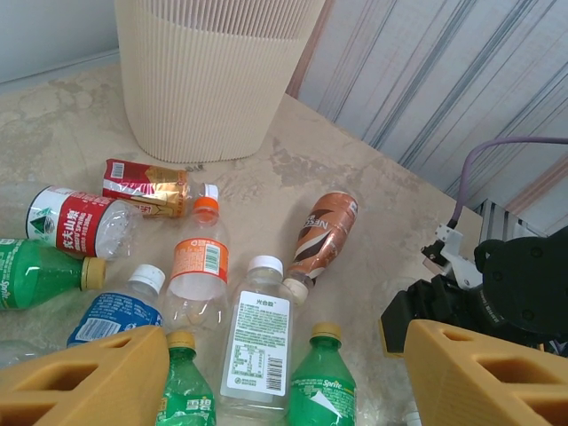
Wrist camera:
- farthest of the brown bottle @ column 322, row 235 and the Sprite bottle @ column 322, row 386: the brown bottle
- breadth of the orange-capped bottle @ column 200, row 262: 5.3 centimetres
- distance between the Sprite bottle @ column 322, row 386 and the brown bottle @ column 322, row 235: 17.4 centimetres
- the orange-capped bottle @ column 200, row 262 distance to camera: 33.7 centimetres
- camera depth of the red-labelled bottle @ column 75, row 226: 31.8 centimetres
